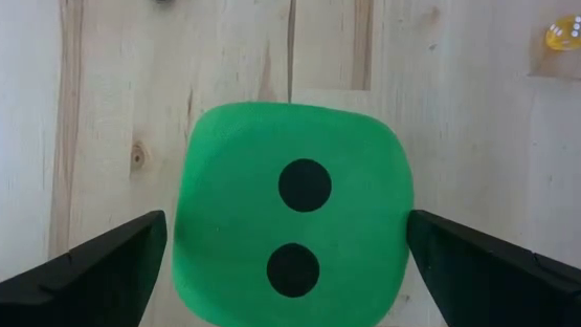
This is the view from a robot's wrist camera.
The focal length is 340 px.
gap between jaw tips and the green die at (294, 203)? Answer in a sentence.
Measured from the fingertips, the green die at (294, 203) is 0.007 metres away.
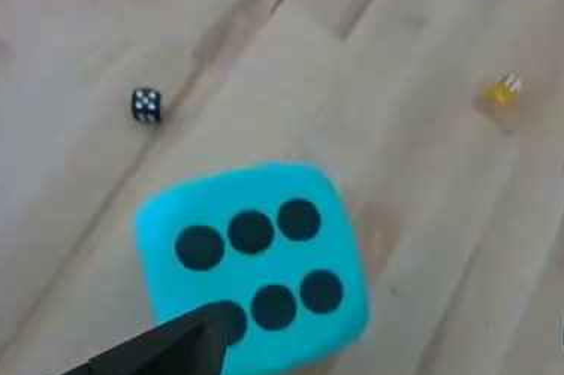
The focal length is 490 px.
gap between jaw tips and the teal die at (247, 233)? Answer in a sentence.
Measured from the fingertips, the teal die at (247, 233) is 0.089 metres away.
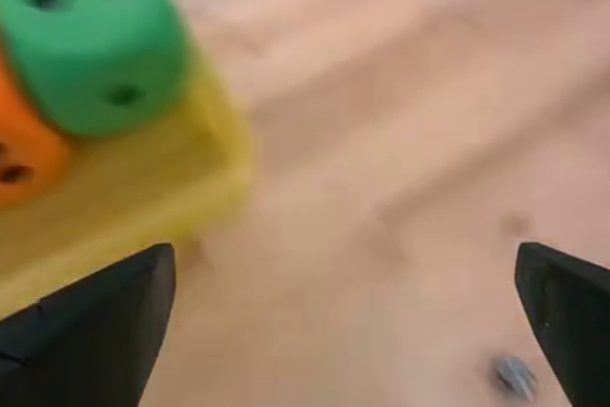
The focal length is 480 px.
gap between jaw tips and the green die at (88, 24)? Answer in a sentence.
Measured from the fingertips, the green die at (88, 24) is 0.177 metres away.
